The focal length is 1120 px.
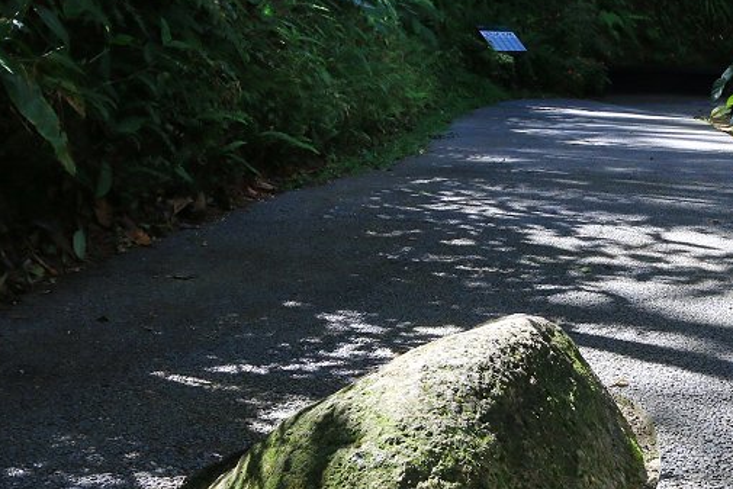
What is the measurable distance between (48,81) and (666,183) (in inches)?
191

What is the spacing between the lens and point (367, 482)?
7.43ft

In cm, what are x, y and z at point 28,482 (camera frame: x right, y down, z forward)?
(-79, 56, 274)

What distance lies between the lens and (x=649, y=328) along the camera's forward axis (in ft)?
13.1

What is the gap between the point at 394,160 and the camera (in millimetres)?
8424

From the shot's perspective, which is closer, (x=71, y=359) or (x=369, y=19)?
(x=71, y=359)

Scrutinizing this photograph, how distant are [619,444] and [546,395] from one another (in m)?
0.29

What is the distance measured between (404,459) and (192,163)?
3.92 metres

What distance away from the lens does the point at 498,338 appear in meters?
2.58

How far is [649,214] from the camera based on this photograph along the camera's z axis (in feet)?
21.0

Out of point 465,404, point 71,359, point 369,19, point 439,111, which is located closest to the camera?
point 465,404

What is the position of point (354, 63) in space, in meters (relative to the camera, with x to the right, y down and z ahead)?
(-0.08, -1.45, 9.05)

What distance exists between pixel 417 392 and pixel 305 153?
535cm

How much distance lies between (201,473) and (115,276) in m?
1.97

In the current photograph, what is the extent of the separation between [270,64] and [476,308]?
3.00 m

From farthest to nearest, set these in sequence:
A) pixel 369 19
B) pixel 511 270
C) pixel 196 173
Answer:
pixel 369 19 > pixel 196 173 > pixel 511 270

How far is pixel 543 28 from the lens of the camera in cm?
2008

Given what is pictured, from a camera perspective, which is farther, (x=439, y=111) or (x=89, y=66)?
(x=439, y=111)

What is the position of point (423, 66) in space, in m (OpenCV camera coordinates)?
(0.66, -2.06, 13.00)

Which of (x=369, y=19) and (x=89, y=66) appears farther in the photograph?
(x=369, y=19)

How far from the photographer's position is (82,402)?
3.26m

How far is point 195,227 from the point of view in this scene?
18.5ft

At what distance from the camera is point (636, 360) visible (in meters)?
3.64
